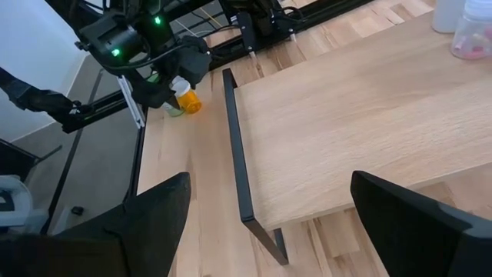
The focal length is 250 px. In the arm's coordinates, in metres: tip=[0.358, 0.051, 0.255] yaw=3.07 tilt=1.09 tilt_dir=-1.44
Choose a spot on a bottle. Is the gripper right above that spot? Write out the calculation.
Bottle: pixel (472, 41)
Spot straight below the gripper: (318, 252)
Offset right in the picture ~ 0.181 m
Offset up in the picture ~ 0.172 m
Picture right, in the arm's axes = (cos(yaw), sin(yaw)) = (cos(3.07), sin(3.07)) = (-0.997, 0.072)
Picture up, in the arm's axes = (-sin(yaw), cos(yaw)) = (-0.072, -0.997)
Move = offset right * picture right + offset up * picture up = 0.181 * (-0.997, 0.072) + 0.172 * (-0.072, -0.997) = (-0.193, -0.158) m
Goal = tip + move = (0.358, 0.051) + (-0.193, -0.158) = (0.165, -0.107) m
Distance to move = sqrt((-0.193)**2 + (-0.158)**2) = 0.249 m
Lined up (within 0.02 m)? 0.249 >= 0.02, so no
